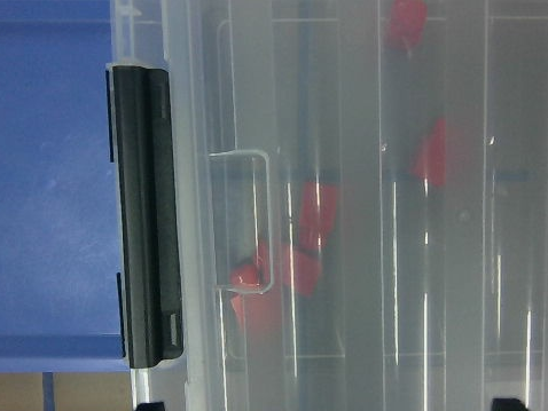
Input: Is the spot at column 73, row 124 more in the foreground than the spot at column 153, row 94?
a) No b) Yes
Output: a)
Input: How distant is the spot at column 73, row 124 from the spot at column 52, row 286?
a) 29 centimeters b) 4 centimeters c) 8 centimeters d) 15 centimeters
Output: d)
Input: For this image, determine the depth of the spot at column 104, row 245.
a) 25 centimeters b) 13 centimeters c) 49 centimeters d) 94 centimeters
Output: c)
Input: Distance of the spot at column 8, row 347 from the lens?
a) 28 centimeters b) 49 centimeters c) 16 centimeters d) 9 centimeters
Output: b)
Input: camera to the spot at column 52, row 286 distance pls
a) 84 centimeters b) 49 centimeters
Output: b)
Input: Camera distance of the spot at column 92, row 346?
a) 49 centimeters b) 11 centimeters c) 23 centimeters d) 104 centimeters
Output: a)
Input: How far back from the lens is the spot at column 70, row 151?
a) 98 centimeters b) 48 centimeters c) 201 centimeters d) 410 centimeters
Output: b)
